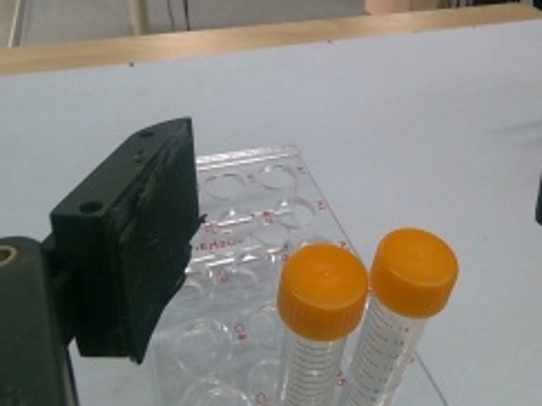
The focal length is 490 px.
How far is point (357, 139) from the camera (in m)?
0.373
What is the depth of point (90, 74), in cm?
41.0
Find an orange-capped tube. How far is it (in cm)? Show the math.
Location: (324, 279)
Edges: (286, 325), (357, 325)
Apparent span = 357 - 286 = 71 px
True span: about 1.7 cm
Distance = focal length * true span / apparent span = 490 * 1.7 / 71 = 11.7 cm
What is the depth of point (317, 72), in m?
0.455
